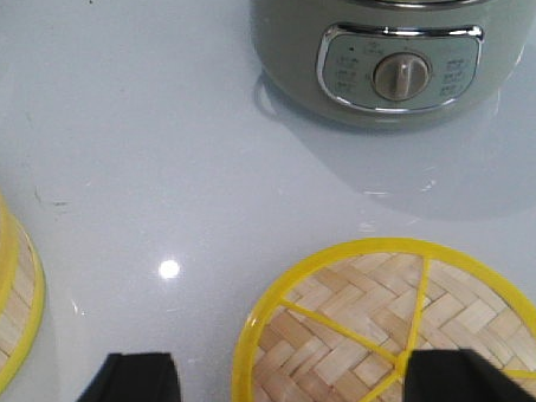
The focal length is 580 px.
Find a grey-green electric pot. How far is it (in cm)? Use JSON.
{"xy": [387, 47], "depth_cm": 42.0}
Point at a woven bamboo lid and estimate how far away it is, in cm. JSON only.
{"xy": [329, 339], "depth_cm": 38.3}
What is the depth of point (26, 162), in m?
0.507
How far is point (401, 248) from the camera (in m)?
0.436
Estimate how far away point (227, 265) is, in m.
0.451
